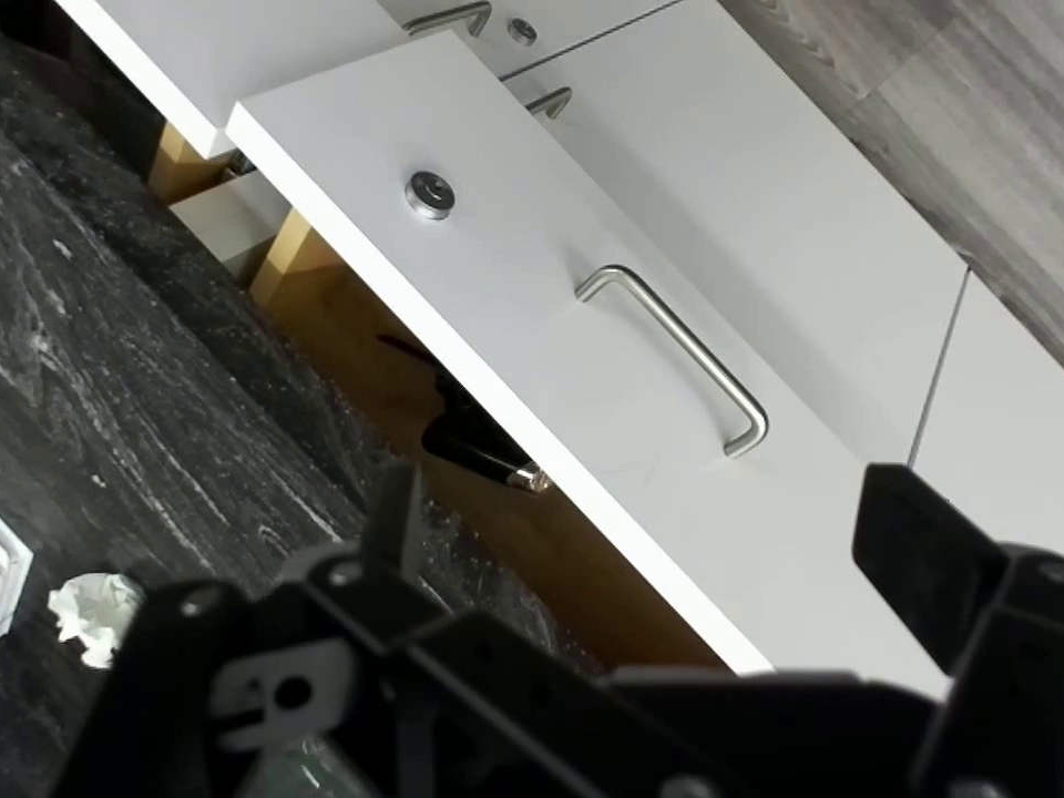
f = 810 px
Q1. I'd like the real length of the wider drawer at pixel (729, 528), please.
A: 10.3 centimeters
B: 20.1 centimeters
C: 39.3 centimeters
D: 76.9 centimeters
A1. C

